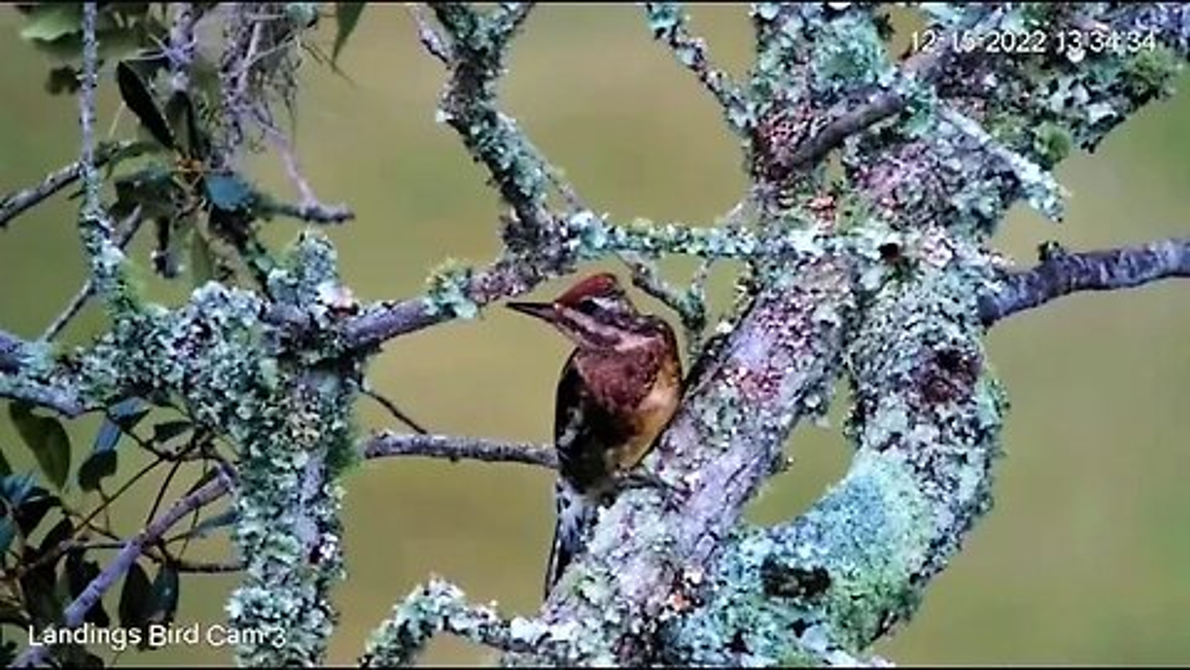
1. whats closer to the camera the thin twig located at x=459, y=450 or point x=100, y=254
point x=100, y=254
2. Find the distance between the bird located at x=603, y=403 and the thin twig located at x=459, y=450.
approx. 0.25 m
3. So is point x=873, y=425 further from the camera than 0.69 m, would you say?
yes
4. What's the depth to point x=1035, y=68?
approx. 1.45 m
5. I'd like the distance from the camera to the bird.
approx. 1.46 m
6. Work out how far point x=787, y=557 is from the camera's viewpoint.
approx. 1.38 m
